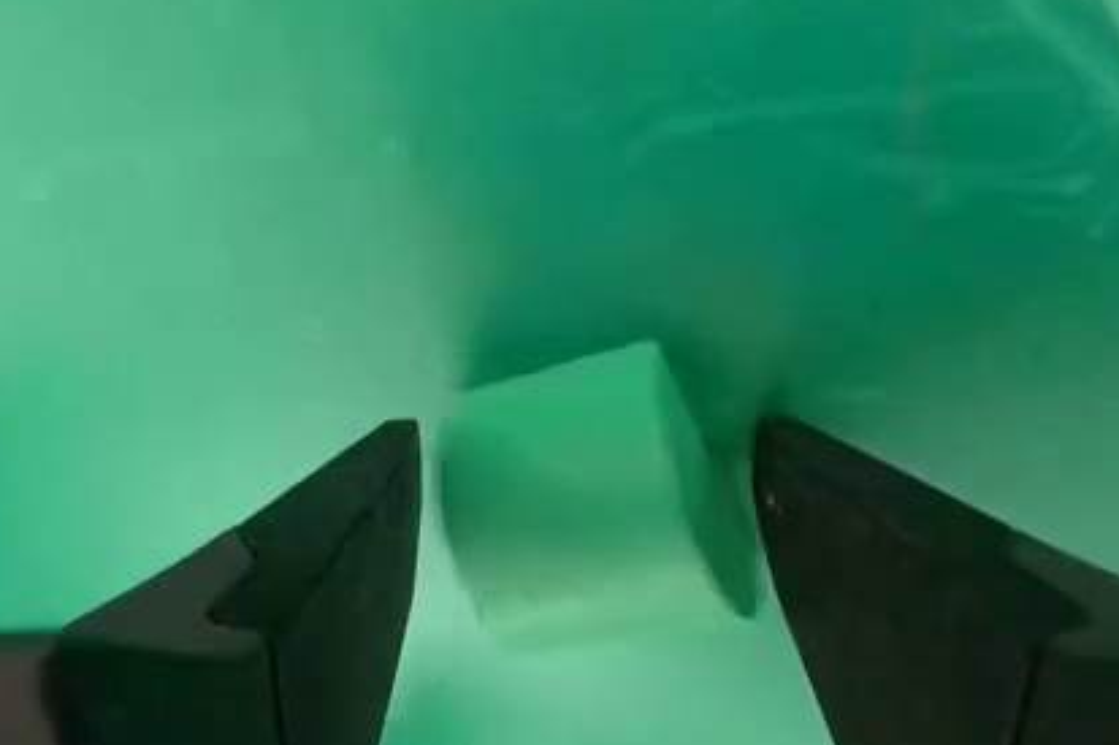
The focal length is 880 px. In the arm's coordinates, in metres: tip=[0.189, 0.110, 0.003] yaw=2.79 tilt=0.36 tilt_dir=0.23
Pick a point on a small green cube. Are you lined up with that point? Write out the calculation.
Small green cube: at (583, 507)
Where the gripper would land: (582, 449)
Offset right in the picture ~ 0.004 m
Offset up in the picture ~ 0.005 m (measured in the arm's xy plane; from this camera angle, the point appears below the landing spot)
Picture right, in the arm's axes = (cos(yaw), sin(yaw)) = (cos(2.79), sin(2.79)) = (-0.939, 0.344)
Picture up, in the arm's axes = (-sin(yaw), cos(yaw)) = (-0.344, -0.939)
Move = offset right * picture right + offset up * picture up = 0.004 * (-0.939, 0.344) + 0.005 * (-0.344, -0.939) = (-0.005, -0.003) m
Target = tip + move = (0.189, 0.110) + (-0.005, -0.003) = (0.184, 0.107) m
Distance to move = sqrt((-0.005)**2 + (-0.003)**2) = 0.006 m
Lined up (within 0.02 m)? 0.006 < 0.02, so yes
